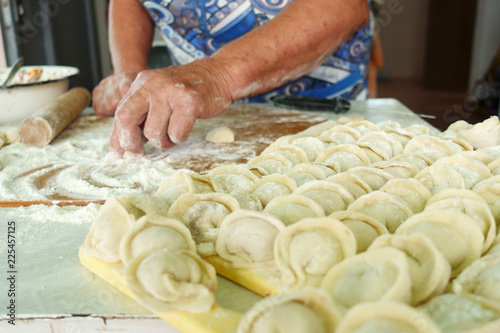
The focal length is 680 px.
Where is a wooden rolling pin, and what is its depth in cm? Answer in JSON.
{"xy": [53, 117], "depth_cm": 76.2}
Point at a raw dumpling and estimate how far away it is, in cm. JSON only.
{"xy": [292, 314], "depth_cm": 36.1}
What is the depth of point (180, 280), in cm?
40.2
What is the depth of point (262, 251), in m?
0.430
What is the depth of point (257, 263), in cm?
43.3
